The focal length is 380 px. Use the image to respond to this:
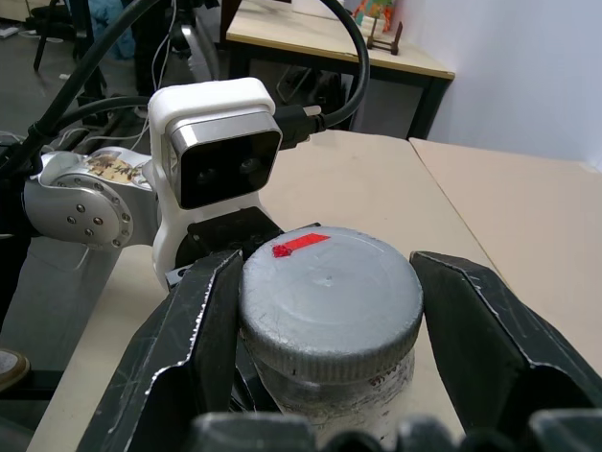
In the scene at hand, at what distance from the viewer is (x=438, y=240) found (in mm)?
466

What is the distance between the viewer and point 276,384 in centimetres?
9.0

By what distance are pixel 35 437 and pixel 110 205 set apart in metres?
0.141

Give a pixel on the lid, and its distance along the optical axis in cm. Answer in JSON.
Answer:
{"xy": [329, 299], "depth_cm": 9.1}

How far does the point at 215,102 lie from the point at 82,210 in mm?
150

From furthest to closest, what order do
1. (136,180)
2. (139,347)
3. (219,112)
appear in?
(136,180) → (219,112) → (139,347)

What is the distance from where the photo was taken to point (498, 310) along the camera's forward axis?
0.218 ft

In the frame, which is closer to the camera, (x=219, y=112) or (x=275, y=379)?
(x=275, y=379)

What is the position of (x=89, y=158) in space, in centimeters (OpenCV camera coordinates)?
(-14.0, -4.5, 24.7)

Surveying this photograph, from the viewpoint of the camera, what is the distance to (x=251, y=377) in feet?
0.383

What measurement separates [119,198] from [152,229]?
0.029 metres

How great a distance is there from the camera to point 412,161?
0.647 metres

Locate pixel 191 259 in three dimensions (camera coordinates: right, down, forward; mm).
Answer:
(-53, 16, 183)

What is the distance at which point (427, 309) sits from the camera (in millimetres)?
92

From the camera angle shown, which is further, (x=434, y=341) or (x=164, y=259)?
(x=164, y=259)

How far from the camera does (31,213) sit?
0.238 m

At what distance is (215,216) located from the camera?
19.2 centimetres

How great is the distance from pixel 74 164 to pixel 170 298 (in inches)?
8.69
